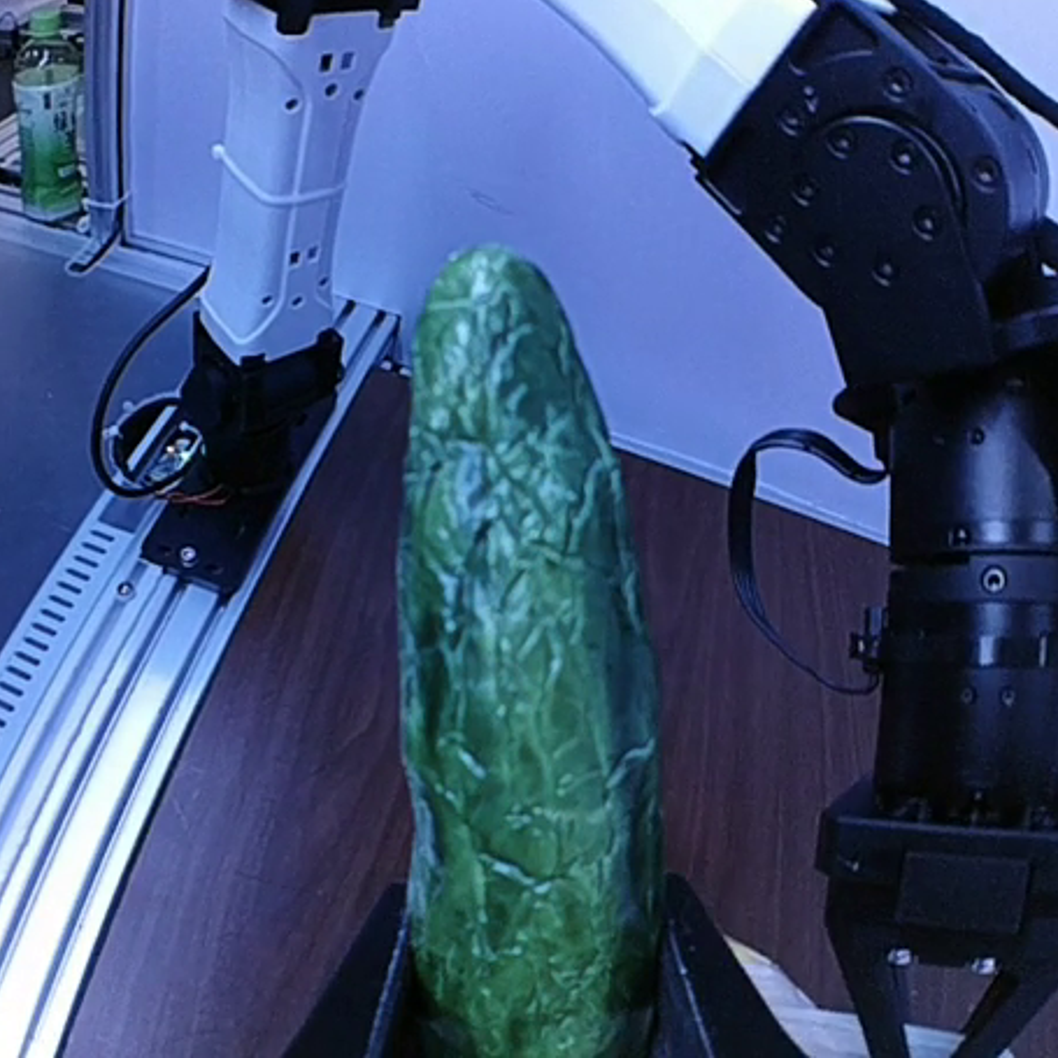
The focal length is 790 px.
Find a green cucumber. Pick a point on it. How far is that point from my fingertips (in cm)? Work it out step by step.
Where the fingertips would meet: at (543, 917), depth: about 9.2 cm
Green cucumber: at (526, 656), depth: about 6.5 cm
Ahead = object depth - fingertip depth = 6.5 - 9.2 = -2.7 cm
Right of the fingertips: about -0.2 cm
Down from the fingertips: about -4.1 cm
Straight-line distance = sqrt(ahead^2 + right^2 + down^2) = sqrt((-2.7)^2 + (-0.2)^2 + (-4.1)^2) = 4.9 cm
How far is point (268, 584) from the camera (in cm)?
48.7
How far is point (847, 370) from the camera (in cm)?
15.7
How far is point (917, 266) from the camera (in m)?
0.137
